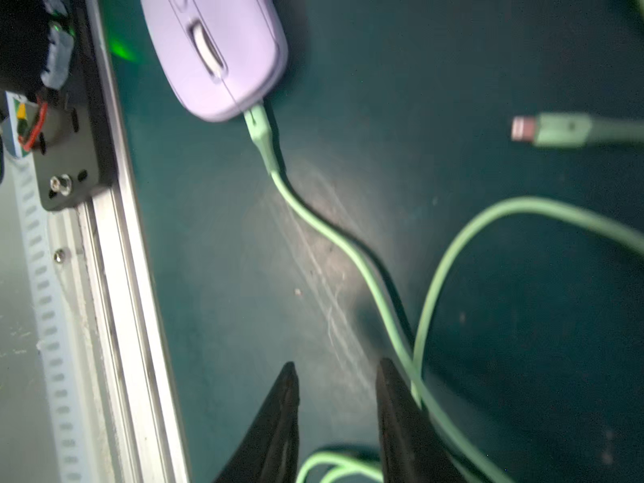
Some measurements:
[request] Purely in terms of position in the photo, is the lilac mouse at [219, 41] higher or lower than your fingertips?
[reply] In the photo, the lilac mouse at [219, 41] appears higher than the fingertips.
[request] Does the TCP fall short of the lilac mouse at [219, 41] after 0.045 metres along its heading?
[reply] Yes
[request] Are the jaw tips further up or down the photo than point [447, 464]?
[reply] The jaw tips are further up in the photo.
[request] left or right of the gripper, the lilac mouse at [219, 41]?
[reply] I'd say left.
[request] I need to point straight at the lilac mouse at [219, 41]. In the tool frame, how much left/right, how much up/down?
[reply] It's 0.051 metres left and 0.103 metres up in the gripper's frame.
